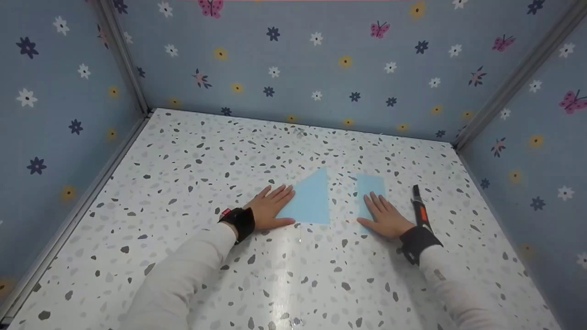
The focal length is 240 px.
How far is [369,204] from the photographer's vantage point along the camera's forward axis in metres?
0.683

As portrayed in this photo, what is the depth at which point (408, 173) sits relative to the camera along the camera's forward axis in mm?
804

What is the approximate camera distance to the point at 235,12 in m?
0.652

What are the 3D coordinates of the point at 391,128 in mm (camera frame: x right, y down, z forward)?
(352, -153, 930)

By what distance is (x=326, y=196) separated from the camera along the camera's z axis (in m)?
0.690

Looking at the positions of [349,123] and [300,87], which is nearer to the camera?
[300,87]

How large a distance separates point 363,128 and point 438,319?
63.0 cm

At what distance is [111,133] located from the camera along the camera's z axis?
2.398ft

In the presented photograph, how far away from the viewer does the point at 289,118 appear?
2.933ft

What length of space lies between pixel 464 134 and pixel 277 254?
86.7cm

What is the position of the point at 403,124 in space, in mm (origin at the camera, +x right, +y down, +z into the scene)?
(395, -165, 924)

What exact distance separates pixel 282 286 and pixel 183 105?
689 millimetres

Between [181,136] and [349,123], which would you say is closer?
[181,136]

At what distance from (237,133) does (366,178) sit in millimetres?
449

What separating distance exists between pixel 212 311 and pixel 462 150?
40.59 inches

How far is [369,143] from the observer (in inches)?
34.37

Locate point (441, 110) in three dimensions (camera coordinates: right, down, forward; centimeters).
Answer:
(51.5, -21.0, 88.2)

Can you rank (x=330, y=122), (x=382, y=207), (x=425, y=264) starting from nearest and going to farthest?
1. (x=425, y=264)
2. (x=382, y=207)
3. (x=330, y=122)

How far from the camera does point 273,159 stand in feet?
2.481

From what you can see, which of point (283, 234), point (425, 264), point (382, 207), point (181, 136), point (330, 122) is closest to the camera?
point (425, 264)

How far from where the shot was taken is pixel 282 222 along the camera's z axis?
0.602 meters

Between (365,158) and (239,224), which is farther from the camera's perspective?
(365,158)

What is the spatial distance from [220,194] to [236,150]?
0.171 meters
